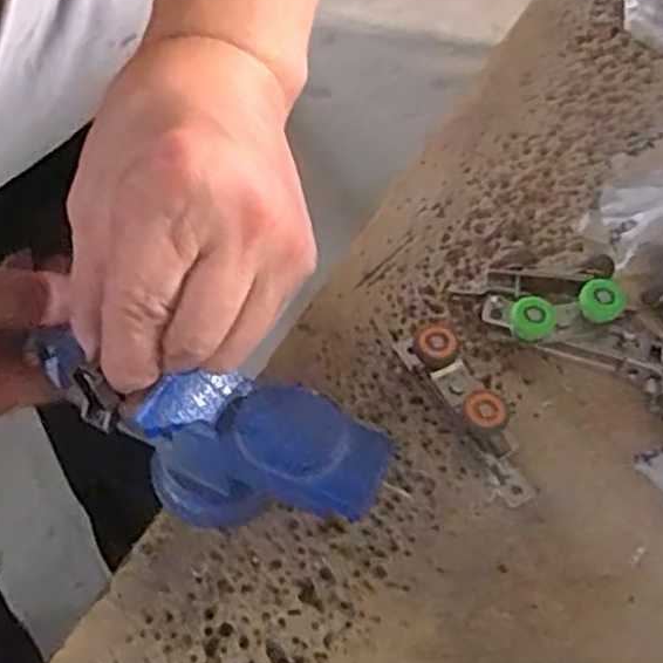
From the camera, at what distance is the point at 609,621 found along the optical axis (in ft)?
1.11

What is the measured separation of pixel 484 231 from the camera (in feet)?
1.54

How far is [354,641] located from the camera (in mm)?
330

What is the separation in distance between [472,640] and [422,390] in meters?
0.12

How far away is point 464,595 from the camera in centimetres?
34.3

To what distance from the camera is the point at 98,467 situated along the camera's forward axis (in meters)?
0.86

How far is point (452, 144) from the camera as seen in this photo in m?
0.50

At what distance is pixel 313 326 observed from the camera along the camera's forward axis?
1.394ft

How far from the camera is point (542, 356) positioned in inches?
16.48

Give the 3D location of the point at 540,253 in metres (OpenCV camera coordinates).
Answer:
(0.121, -0.045, 0.464)

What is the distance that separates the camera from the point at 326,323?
426mm

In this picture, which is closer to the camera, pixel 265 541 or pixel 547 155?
pixel 265 541

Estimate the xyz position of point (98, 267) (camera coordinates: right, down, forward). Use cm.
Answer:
(-7.7, -2.1, 27.3)

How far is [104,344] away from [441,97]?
160.0 cm

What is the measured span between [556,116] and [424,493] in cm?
28.5

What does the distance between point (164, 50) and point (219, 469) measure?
0.16m

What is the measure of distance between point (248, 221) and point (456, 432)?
0.590ft

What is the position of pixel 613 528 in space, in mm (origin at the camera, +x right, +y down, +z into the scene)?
(130, 91, 363)

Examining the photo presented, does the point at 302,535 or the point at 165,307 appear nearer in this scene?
the point at 165,307

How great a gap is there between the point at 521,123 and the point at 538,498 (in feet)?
0.86

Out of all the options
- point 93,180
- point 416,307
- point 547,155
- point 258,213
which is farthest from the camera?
point 547,155

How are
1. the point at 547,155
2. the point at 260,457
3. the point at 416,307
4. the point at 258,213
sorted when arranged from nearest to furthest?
the point at 258,213, the point at 260,457, the point at 416,307, the point at 547,155
